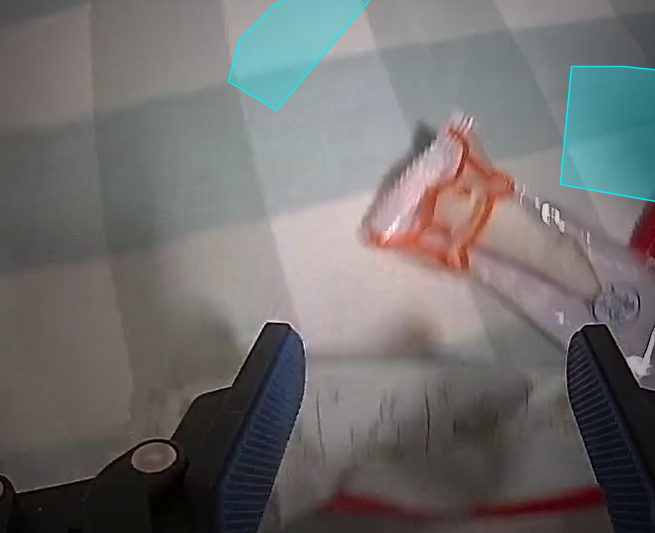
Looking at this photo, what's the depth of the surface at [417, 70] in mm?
241 mm
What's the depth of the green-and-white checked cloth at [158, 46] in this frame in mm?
242 mm
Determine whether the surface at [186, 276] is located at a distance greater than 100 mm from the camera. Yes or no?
yes
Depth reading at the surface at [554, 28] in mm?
249 mm
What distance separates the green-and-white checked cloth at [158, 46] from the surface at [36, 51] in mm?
60 mm
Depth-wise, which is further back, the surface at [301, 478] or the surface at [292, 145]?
the surface at [292, 145]
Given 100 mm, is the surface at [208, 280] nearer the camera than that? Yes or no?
no
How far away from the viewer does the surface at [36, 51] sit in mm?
241 mm
